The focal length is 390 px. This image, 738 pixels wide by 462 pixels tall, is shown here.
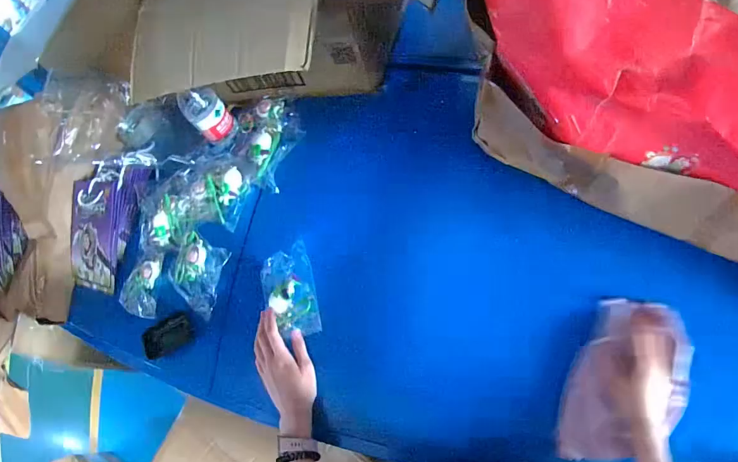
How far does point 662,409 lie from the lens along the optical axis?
0.341 meters

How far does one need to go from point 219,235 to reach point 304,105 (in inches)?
10.10

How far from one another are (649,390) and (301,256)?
1.620 ft

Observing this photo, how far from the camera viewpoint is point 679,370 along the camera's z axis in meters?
0.353

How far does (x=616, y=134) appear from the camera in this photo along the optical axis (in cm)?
32.7

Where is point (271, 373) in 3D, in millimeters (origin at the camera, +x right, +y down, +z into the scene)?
(-135, 181, 481)

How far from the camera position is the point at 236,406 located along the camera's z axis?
618mm

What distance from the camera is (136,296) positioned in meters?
0.620

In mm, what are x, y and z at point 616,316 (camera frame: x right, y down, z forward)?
(324, 107, 429)

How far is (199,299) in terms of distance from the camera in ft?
1.868

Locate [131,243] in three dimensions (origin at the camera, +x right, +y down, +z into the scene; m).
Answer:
(-0.462, 0.005, 0.649)

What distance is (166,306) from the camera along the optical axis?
598mm

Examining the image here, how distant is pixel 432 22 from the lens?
1.970 feet

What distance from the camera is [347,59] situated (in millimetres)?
636
